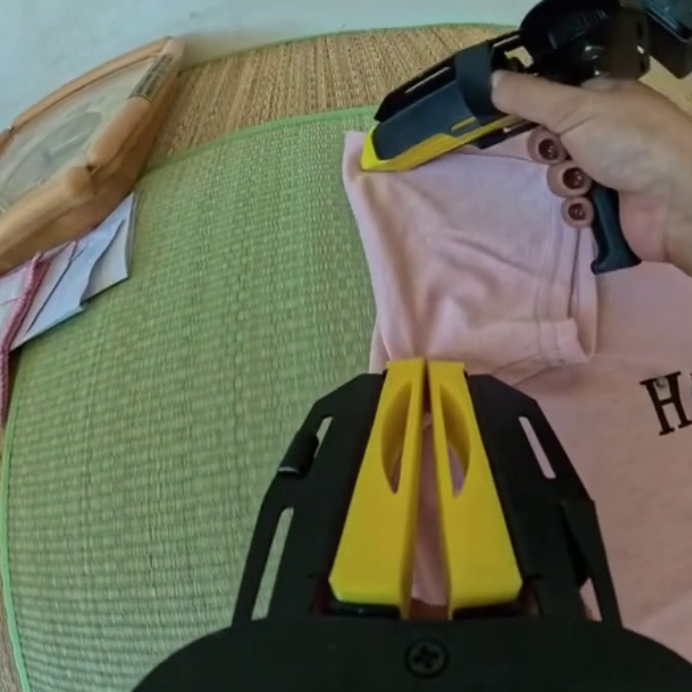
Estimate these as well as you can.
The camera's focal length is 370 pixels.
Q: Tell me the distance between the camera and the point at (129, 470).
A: about 0.231 m
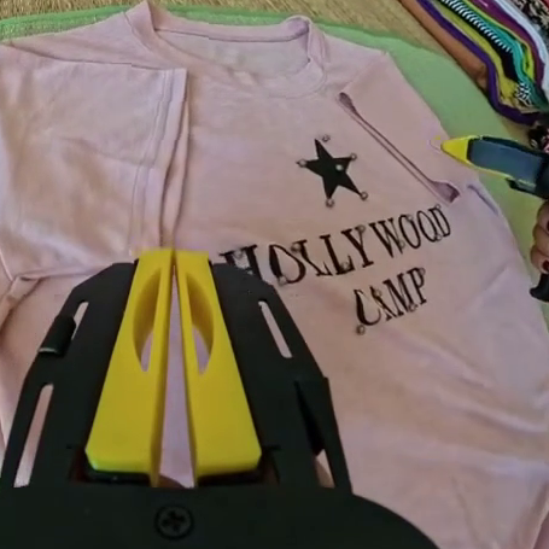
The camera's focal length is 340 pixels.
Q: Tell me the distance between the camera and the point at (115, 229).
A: about 0.234 m
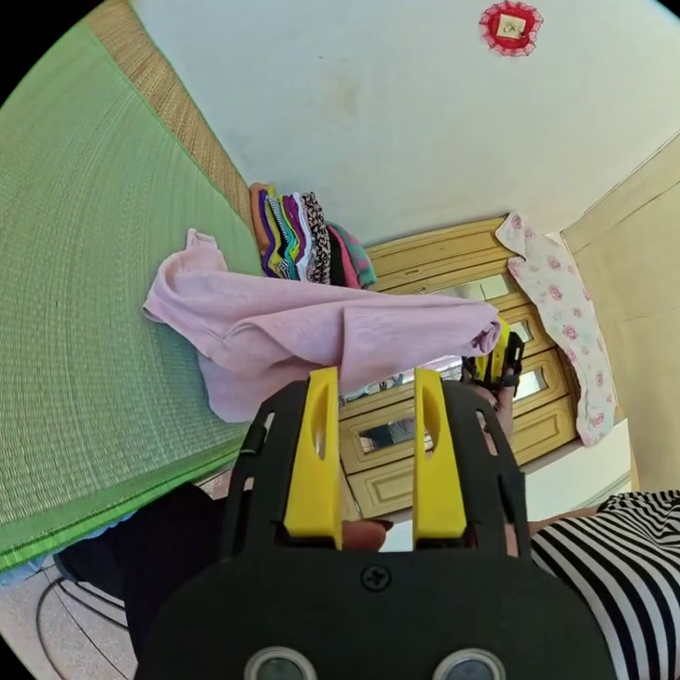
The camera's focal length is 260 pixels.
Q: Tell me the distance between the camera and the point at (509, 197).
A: about 1.694 m
